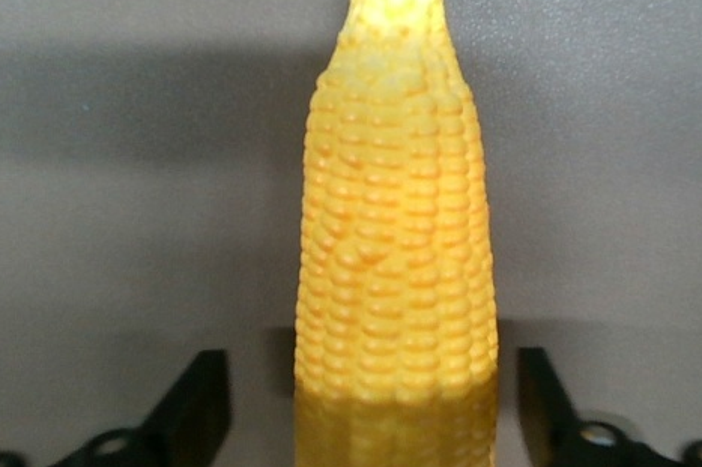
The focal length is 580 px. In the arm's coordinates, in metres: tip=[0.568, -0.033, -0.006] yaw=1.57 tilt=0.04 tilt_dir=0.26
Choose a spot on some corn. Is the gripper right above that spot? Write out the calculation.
Corn: pixel (397, 346)
Spot straight below the gripper: (374, 365)
Error right in the picture ≈ 0.007 m
Error up in the picture ≈ 0.027 m
Picture right, in the arm's axes = (cos(yaw), sin(yaw)) = (cos(1.57), sin(1.57)) = (0.001, 1.000)
Picture up, in the arm's axes = (-sin(yaw), cos(yaw)) = (-1.000, 0.001)
Move = error right × picture right + error up × picture up = 0.007 × (0.001, 1.000) + 0.027 × (-1.000, 0.001) = (-0.027, 0.007) m
Target = tip + move = (0.568, -0.033) + (-0.027, 0.007) = (0.541, -0.026) m
Length of the move = √((-0.027)² + 0.007²) = 0.028 m
Lined up (within 0.02 m)? 0.028 ≥ 0.02, so no
